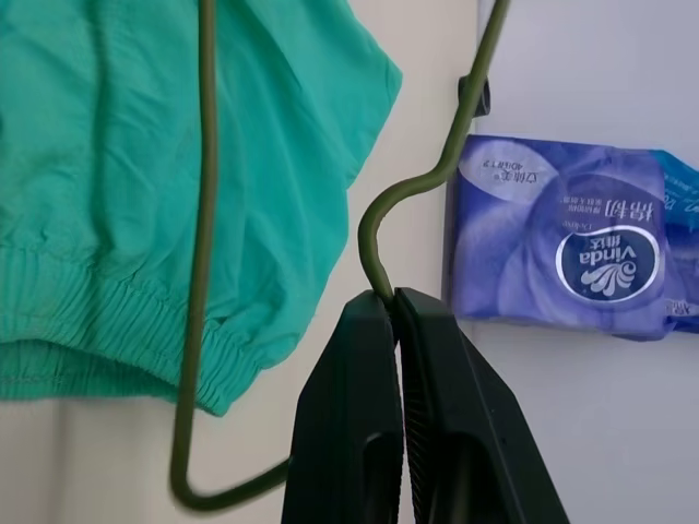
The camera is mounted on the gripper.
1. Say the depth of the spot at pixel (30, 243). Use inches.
5.0 in
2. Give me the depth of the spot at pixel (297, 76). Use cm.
24.6 cm
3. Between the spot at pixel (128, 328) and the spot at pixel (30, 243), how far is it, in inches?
1.6 in
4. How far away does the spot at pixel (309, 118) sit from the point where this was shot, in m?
0.260 m
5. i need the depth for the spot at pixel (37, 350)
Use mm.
133 mm
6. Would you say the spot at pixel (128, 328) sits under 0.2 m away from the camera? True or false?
true
